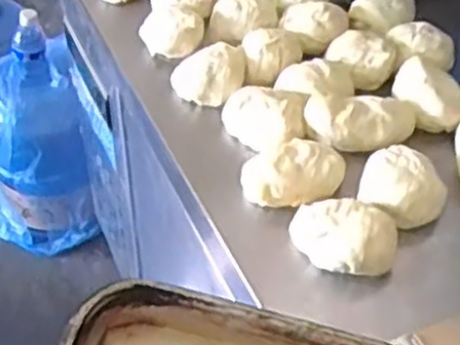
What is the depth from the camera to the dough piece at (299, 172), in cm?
65.8
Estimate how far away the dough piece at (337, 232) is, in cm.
60.2
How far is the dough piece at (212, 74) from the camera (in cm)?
76.7
